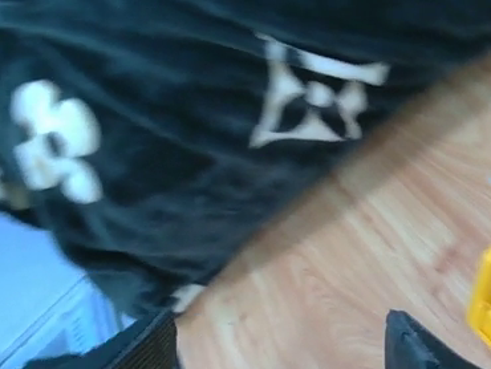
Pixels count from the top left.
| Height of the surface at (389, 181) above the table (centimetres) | 0.0 |
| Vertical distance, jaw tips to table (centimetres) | 30.3 |
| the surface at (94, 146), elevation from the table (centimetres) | 20.6 |
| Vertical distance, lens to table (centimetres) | 41.3 |
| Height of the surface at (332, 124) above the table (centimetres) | 8.8 |
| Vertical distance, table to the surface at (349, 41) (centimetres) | 14.3 |
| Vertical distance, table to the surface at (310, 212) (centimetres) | 0.0 |
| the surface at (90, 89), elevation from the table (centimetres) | 23.9 |
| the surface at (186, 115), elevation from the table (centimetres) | 18.4 |
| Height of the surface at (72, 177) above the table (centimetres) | 19.4 |
